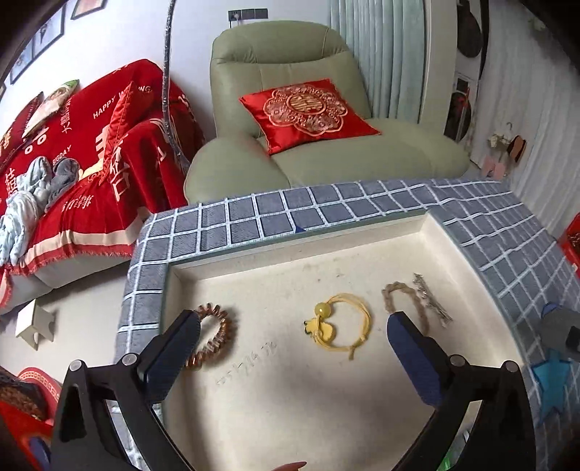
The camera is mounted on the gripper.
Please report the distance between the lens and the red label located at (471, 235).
not in frame
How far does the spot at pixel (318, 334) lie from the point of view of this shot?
~0.165m
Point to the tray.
(363, 399)
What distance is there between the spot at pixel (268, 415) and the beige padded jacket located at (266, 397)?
can't see any beige padded jacket
